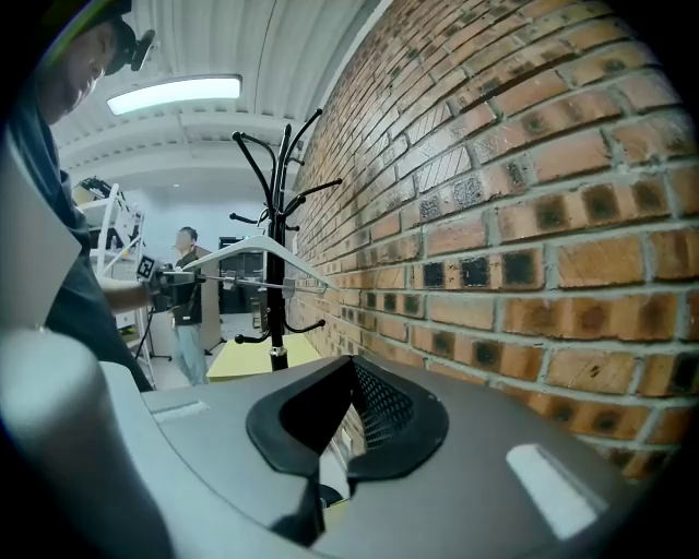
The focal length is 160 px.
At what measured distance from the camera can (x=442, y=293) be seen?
258mm

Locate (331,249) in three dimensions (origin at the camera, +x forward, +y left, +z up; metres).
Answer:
(0.714, 0.095, 0.118)

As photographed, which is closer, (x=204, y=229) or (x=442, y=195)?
(x=442, y=195)

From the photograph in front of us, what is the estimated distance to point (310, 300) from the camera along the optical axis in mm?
1064

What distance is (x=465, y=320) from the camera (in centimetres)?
21.9

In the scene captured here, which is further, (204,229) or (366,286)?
(204,229)

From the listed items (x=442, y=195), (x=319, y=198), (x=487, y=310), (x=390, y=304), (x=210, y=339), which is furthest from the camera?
(x=210, y=339)

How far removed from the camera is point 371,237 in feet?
1.444

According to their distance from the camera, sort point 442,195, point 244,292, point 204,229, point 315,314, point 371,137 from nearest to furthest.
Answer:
point 442,195 < point 371,137 < point 315,314 < point 204,229 < point 244,292

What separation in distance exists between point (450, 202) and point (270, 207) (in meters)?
0.443

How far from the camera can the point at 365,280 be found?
0.475 metres

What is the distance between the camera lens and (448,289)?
249 millimetres

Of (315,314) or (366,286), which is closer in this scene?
(366,286)

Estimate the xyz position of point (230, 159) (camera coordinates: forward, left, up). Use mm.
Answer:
(1640, 1645, 1571)

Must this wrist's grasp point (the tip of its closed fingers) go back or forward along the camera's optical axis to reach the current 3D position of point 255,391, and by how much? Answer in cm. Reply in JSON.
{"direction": "back", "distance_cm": 5.6}

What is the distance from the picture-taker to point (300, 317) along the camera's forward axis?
4.644 ft

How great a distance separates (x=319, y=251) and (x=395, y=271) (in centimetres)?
59.2

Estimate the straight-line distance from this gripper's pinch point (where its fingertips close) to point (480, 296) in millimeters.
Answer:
212

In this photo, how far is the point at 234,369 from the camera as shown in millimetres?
661

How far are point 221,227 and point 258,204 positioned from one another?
1239 millimetres

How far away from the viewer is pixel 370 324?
1.488 ft

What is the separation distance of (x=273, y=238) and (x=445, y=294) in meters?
0.439

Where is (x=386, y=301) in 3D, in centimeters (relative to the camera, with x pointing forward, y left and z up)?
(39.4, -8.0, -6.2)

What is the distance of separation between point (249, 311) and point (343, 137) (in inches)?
213.03

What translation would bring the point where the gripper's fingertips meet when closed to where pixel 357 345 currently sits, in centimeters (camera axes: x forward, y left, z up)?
(41.5, -2.2, -17.6)

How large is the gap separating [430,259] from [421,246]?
0.034 metres

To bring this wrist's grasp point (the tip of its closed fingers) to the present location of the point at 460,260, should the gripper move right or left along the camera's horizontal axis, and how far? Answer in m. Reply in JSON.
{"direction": "right", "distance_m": 0.173}
